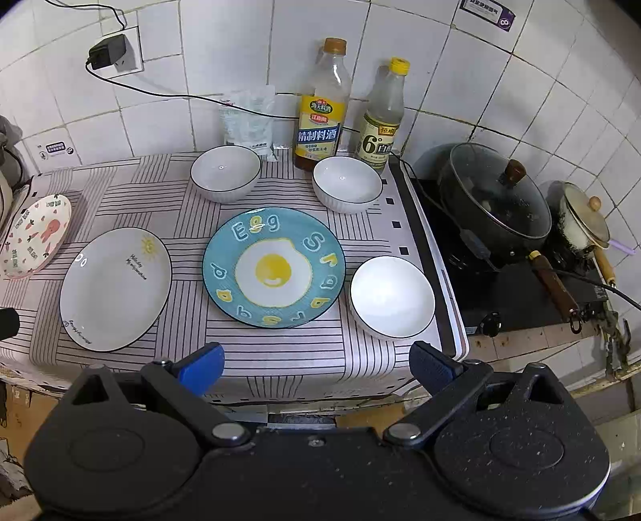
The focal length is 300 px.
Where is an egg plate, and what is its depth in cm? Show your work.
Pixel: (272, 265)
Opposite edges: (202, 268), (345, 268)
Span in the image = 345 − 202 = 143 px
Real span ≈ 20.2 cm
Distance from the camera = focal length × real span ÷ span in the image = 300 × 20.2 ÷ 143 = 42.4 cm
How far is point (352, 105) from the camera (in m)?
0.479
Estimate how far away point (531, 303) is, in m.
0.544
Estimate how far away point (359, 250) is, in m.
0.481
